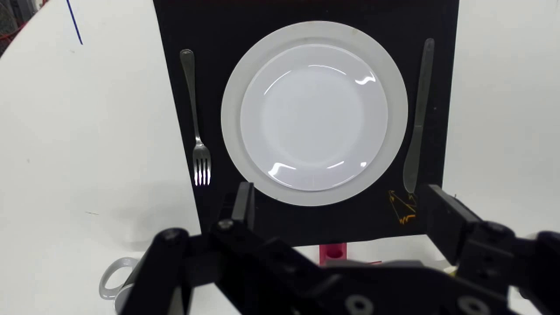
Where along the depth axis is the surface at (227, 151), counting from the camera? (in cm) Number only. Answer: 42.7
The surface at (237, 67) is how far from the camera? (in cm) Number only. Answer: 37.5
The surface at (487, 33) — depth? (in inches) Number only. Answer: 14.8
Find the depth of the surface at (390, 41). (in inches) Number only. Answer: 14.9
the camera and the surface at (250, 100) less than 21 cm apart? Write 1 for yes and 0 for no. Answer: 0
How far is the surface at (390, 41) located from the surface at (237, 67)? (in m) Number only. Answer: 0.196
